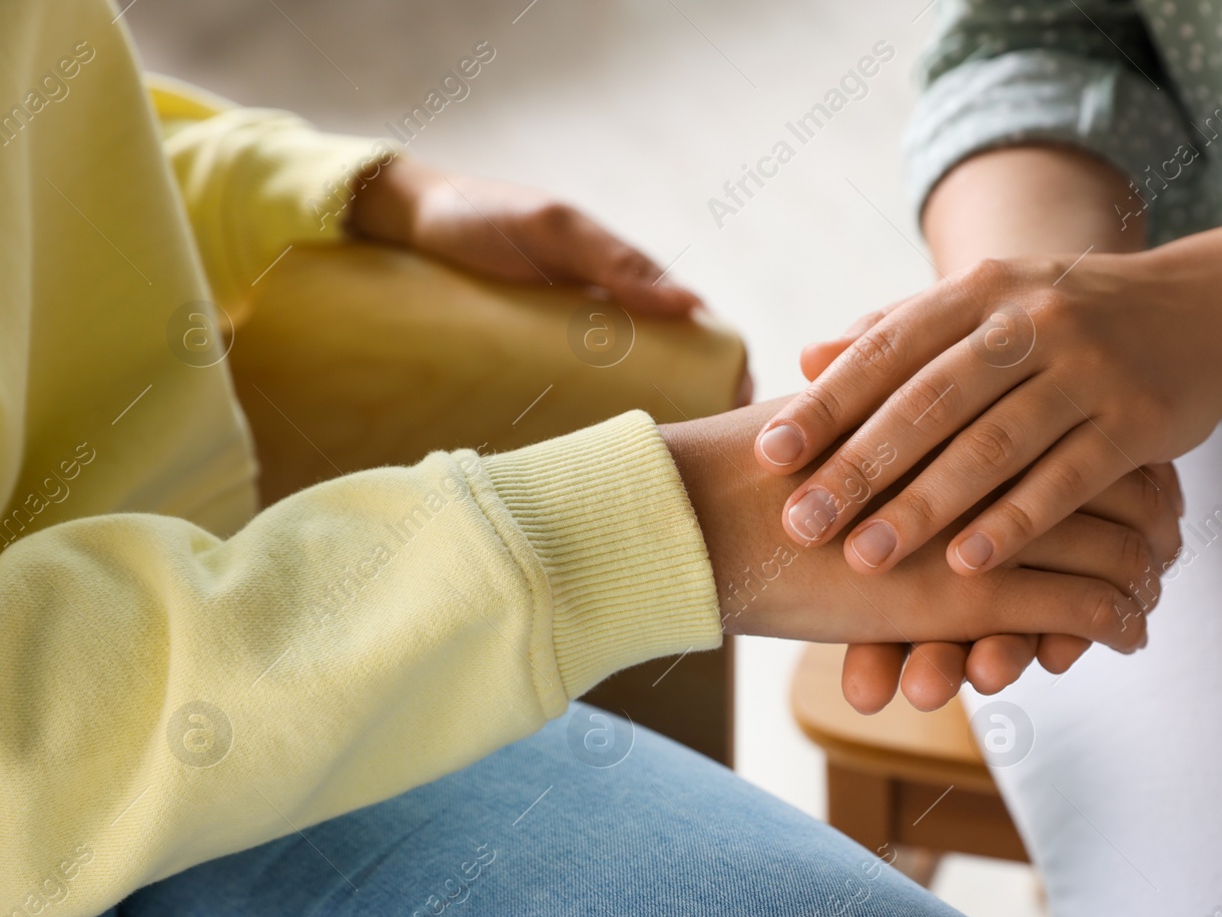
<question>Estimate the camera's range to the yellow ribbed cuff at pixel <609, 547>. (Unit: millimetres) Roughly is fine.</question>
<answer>Approximately 587 mm</answer>
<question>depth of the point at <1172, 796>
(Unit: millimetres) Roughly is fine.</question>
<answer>Approximately 675 mm</answer>
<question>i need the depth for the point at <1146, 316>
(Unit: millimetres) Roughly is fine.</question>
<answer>Approximately 655 mm</answer>
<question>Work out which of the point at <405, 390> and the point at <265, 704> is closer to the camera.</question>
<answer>The point at <265, 704></answer>
